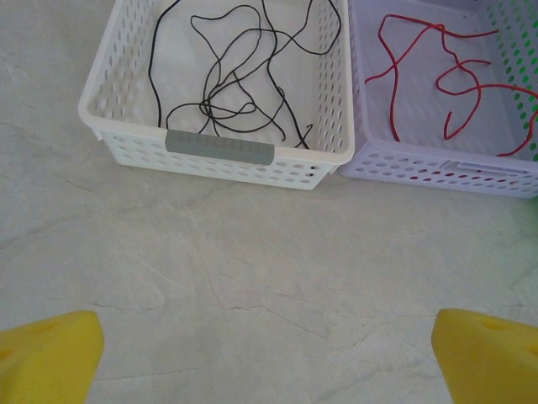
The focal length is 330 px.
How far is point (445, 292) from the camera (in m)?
0.319
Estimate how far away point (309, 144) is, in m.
0.351
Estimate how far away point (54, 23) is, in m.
0.360
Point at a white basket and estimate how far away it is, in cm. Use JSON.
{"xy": [116, 107], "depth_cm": 29.3}
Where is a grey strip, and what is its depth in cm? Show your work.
Pixel: (180, 142)
Edges: (165, 140), (273, 155)
Apparent size = √((273 - 165)² + (155 - 140)²) = 109 px
Physical size ≈ 7.9 cm
Depth = focal length × physical size / apparent size = 330 × 7.9 / 109 = 23.9 cm
